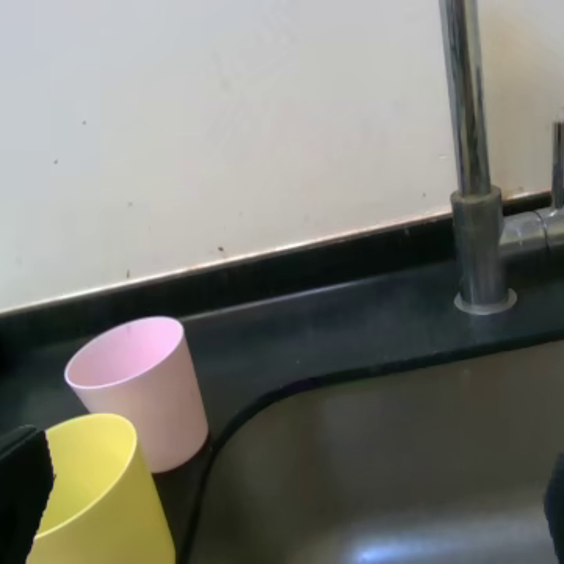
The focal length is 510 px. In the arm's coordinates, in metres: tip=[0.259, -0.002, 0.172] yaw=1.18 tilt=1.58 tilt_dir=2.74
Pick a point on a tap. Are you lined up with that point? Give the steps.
Tap: at (473, 157)
Spot straight below the gripper: below the image
Error right in the image: about 0.119 m
Error up in the image: about 0.323 m
Image right, in the arm's axes = (cos(yaw), sin(yaw)) = (cos(1.18), sin(1.18)) = (0.381, 0.925)
Image up, in the arm's axes = (-sin(yaw), cos(yaw)) = (-0.925, 0.381)
Move = error right * image right + error up * image up = 0.119 * (0.381, 0.925) + 0.323 * (-0.925, 0.381) = (-0.253, 0.233) m
Goal = tip + move = (0.259, -0.002) + (-0.253, 0.233) = (0.006, 0.231) m
Length of the move = sqrt((-0.253)^2 + 0.233^2) = 0.344 m
Lined up (within 0.02 m)? 0.344 >= 0.02, so no
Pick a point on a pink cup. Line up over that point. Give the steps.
Pink cup: at (133, 384)
Spot straight below the gripper: below the image
Error right in the image: about -0.132 m
Error up in the image: about 0.177 m
Image right, in the arm's axes = (cos(yaw), sin(yaw)) = (cos(1.18), sin(1.18)) = (0.381, 0.925)
Image up, in the arm's axes = (-sin(yaw), cos(yaw)) = (-0.925, 0.381)
Move = error right * image right + error up * image up = -0.132 * (0.381, 0.925) + 0.177 * (-0.925, 0.381) = (-0.214, -0.055) m
Goal = tip + move = (0.259, -0.002) + (-0.214, -0.055) = (0.045, -0.057) m
Length of the move = sqrt((-0.214)^2 + (-0.055)^2) = 0.221 m
Lined up before the move (within 0.02 m)? 0.221 >= 0.02, so no
